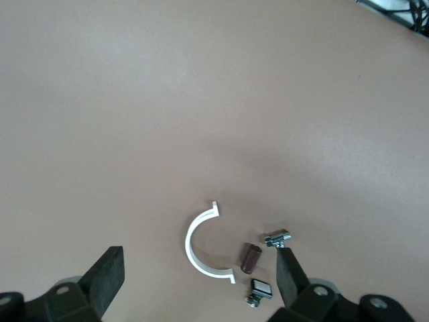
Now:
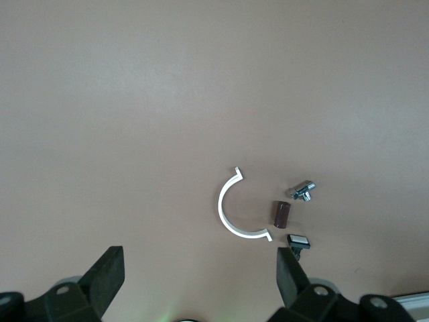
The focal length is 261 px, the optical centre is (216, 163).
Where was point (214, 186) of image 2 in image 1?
[187, 215]
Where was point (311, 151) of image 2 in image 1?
[295, 200]
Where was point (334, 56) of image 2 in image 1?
[341, 109]
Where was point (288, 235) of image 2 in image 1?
[253, 279]
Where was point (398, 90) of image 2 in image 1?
[395, 159]
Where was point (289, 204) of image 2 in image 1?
[260, 250]
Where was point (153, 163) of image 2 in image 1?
[124, 177]
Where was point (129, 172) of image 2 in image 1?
[96, 181]
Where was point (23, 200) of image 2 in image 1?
out of view
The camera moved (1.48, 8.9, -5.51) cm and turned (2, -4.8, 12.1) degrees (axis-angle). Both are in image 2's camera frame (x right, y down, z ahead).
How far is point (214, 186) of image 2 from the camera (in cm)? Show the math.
Same point in image 1: (187, 215)
Lens distortion: small
Corrected for the turn = (187, 215) rotated by (-2, 4.8, -12.1) degrees = (221, 227)
Shift in y = 227 - 186 = 41 px
Pixels from centre = 227 - 163 = 64 px
Depth = (focal length * move down - pixels from centre * move ahead) / shift = (261 * 8.9 - 64 * (-5.51)) / 41 = (2322.9 - (-352.64)) / 41 = 2675.54 / 41 = 65.3 cm
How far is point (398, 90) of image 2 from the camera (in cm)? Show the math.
Same point in image 1: (395, 159)
Lens distortion: small
Corrected for the turn = (395, 159) rotated by (-2, 4.8, -12.1) degrees = (424, 126)
Shift in y = 126 - 90 = 36 px
Pixels from centre = 126 - 163 = -37 px
Depth = (focal length * move down - pixels from centre * move ahead) / shift = (261 * 8.9 - (-37) * (-5.51)) / 36 = (2322.9 - 203.87) / 36 = 2119.03 / 36 = 58.9 cm
